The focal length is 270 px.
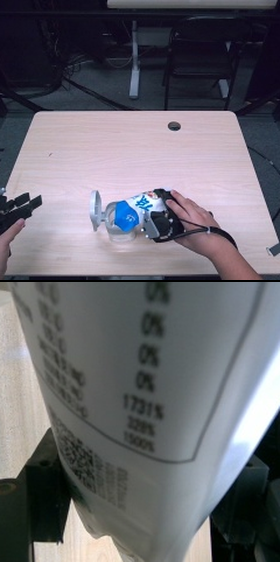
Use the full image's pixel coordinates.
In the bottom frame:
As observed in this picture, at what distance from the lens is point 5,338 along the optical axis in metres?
0.160

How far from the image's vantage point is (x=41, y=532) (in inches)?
2.96

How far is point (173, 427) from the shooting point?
46 millimetres

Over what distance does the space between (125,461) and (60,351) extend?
2.4 centimetres

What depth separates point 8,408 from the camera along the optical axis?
0.157 meters

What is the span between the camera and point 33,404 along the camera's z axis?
17.4 centimetres

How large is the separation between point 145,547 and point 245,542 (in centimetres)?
3.2

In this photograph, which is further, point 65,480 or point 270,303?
point 65,480

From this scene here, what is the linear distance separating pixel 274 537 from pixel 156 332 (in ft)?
0.206

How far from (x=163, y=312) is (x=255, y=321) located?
0.012 metres

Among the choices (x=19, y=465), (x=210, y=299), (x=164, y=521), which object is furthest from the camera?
(x=19, y=465)

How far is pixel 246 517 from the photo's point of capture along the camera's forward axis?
3.23 inches

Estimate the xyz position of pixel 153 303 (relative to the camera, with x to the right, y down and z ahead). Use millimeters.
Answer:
(2, -15, 35)

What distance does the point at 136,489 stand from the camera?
2.30 inches

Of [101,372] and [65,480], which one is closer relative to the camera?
[101,372]

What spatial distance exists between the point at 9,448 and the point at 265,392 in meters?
0.150

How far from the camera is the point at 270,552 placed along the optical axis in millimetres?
72

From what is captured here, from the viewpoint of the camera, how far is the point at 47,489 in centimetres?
7.3

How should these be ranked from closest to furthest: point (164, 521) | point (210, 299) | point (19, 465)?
point (210, 299) < point (164, 521) < point (19, 465)

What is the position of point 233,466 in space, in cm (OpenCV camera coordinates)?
(2.0, 1.0, 6.0)

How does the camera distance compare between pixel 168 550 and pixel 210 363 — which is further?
pixel 168 550

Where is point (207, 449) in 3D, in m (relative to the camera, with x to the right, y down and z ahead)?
(0.012, 0.005, 0.050)
